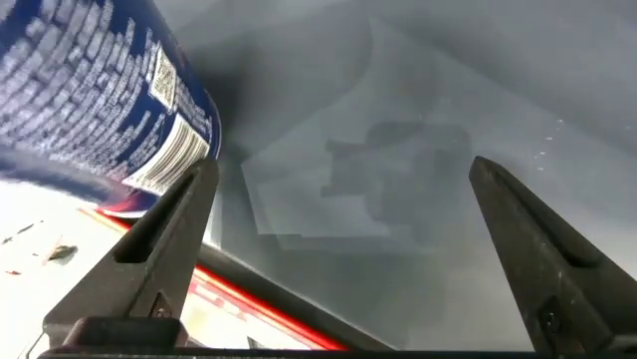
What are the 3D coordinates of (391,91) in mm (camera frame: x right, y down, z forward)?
(35, -44, 158)

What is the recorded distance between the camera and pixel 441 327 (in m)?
0.135

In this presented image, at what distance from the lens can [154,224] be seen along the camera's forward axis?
0.294 feet

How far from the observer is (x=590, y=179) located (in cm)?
15.7

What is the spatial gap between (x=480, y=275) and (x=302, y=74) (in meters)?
0.122

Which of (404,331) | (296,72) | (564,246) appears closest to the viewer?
(564,246)

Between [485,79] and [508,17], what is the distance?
42mm

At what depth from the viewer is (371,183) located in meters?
0.149

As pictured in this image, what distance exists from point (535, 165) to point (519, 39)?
0.069 m

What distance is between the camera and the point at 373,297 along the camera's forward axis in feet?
0.456

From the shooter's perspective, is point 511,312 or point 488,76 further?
point 488,76

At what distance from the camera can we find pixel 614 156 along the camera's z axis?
161 mm

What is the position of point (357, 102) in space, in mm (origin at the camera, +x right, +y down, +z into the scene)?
(19, -38, 156)

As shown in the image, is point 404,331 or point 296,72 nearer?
point 404,331

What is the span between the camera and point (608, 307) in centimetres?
6.8

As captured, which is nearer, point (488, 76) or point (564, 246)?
point (564, 246)

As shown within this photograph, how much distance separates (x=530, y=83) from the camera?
166mm

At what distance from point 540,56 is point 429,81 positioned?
6.5 cm

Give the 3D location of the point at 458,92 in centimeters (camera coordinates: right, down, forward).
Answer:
(6.9, -4.4, 16.0)

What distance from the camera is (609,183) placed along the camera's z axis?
0.157m

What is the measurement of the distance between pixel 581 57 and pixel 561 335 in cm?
16.2

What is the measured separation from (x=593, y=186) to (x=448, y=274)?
0.086m

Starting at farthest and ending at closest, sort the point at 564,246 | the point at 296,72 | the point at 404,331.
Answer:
the point at 296,72 → the point at 404,331 → the point at 564,246
